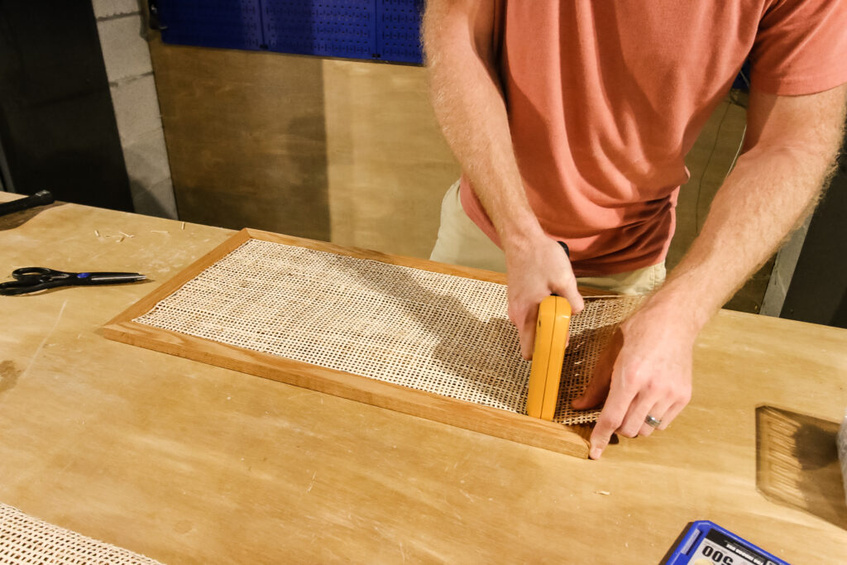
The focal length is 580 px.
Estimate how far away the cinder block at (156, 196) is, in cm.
280.1
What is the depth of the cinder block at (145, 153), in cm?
269.7
